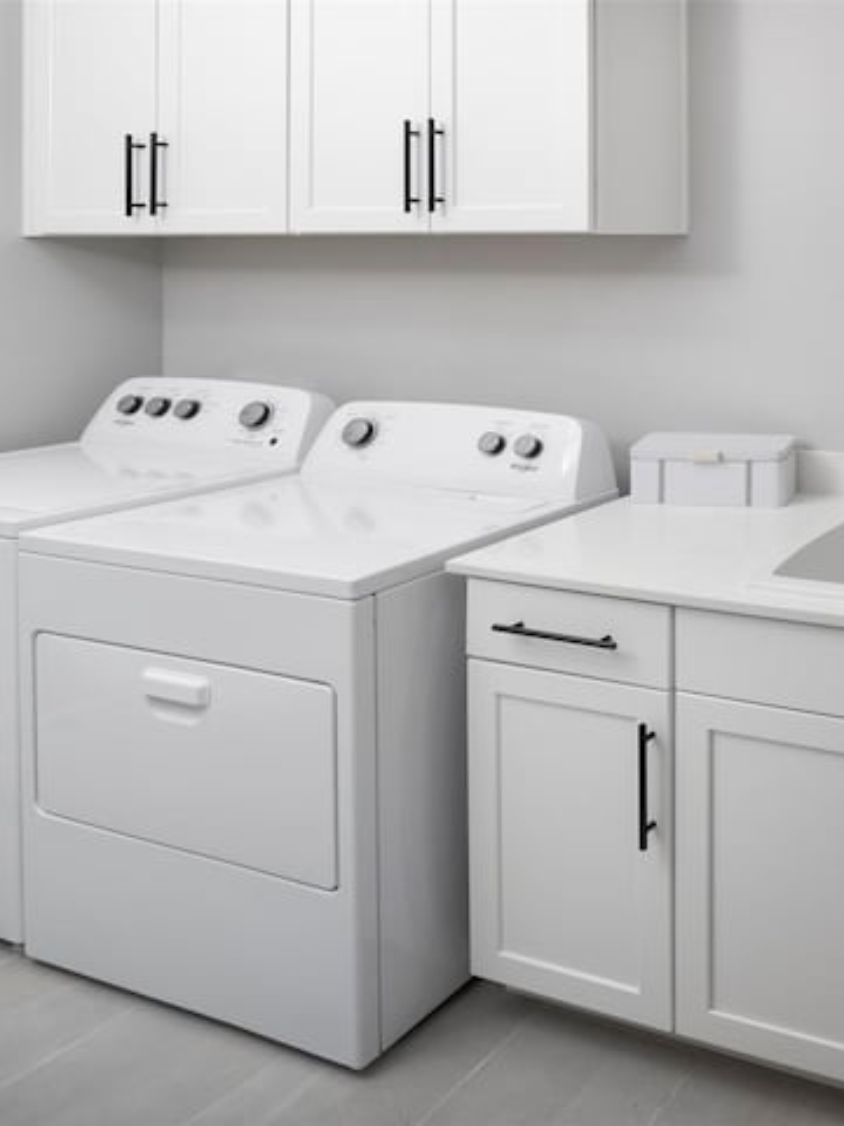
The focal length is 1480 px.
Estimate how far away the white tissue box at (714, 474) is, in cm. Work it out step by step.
Edge pixels: (629, 468), (798, 471)
True size ≈ 29.4 cm
Size in pixels = √((798 − 629)² + (471 − 468)²) = 169 px
Depth = focal length × true size ÷ size in pixels = 1480 × 29.4 ÷ 169 = 257.5 cm
